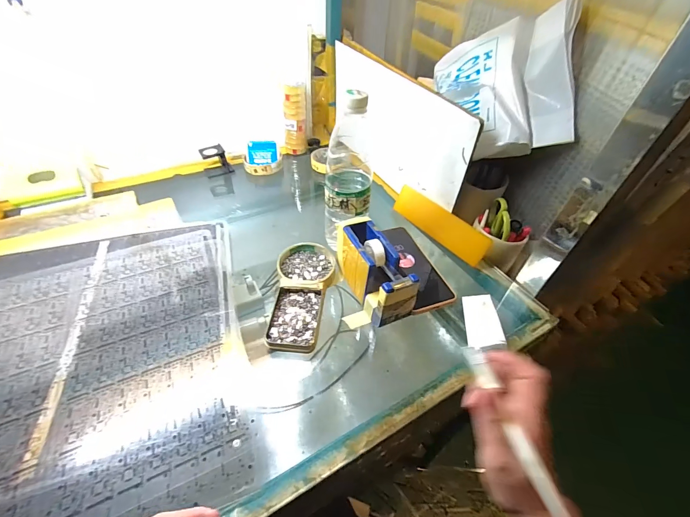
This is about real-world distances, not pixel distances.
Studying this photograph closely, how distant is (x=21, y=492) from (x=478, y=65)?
711 mm

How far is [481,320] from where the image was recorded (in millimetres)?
381

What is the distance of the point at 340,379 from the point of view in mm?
524

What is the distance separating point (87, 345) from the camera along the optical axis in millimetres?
358

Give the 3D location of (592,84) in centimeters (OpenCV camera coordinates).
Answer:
(30.9, -21.7, 39.0)

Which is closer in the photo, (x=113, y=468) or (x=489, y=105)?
(x=113, y=468)

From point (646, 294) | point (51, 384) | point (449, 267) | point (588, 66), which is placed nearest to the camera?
point (51, 384)

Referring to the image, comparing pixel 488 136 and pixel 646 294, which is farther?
pixel 646 294

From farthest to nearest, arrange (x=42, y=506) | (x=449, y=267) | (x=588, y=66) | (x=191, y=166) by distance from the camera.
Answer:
(x=191, y=166) → (x=449, y=267) → (x=588, y=66) → (x=42, y=506)

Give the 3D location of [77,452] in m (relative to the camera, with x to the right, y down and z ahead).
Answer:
(-0.240, 0.175, 0.281)

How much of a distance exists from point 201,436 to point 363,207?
323 millimetres

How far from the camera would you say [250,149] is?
2.145ft

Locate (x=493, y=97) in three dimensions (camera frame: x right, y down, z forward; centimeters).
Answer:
(21.1, -22.8, 44.2)

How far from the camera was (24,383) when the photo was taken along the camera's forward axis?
32.5 centimetres

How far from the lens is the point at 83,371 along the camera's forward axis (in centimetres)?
33.6

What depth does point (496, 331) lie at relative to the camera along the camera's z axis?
368mm

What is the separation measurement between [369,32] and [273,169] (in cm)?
46.7

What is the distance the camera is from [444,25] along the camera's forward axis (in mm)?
604

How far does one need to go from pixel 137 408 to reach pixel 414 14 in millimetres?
831

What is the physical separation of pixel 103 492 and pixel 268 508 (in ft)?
0.46

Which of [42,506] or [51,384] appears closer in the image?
[42,506]

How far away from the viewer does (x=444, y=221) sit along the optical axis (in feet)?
1.72

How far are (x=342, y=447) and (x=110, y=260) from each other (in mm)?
414
